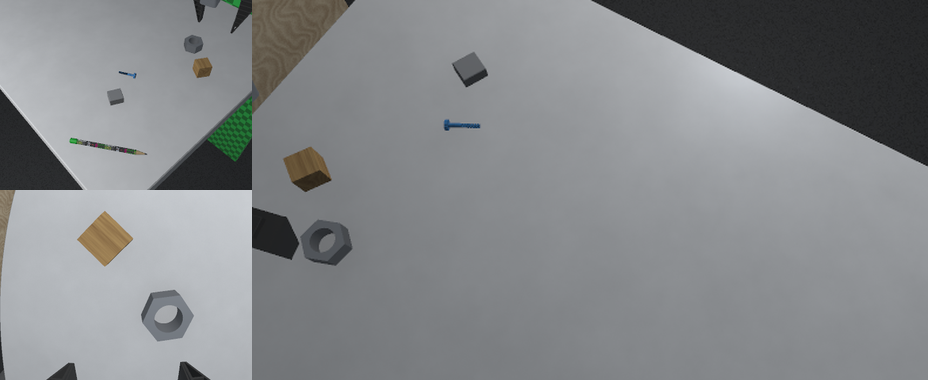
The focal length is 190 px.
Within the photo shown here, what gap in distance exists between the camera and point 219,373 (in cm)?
18.9

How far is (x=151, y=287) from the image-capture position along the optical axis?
0.170 meters

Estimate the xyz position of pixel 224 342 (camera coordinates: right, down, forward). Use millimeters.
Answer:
(106, 60, 180)

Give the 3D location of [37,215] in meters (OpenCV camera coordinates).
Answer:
(-0.082, -0.066, 0.158)

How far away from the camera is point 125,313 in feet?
0.575

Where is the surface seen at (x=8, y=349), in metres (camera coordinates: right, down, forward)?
(-0.138, 0.073, 0.187)

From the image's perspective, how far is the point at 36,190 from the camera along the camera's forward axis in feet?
0.504

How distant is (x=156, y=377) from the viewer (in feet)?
0.622

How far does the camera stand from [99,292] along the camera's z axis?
0.564 ft

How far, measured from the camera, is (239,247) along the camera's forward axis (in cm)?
16.1

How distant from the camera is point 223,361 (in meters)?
0.185

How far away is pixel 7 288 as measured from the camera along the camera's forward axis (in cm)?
17.2
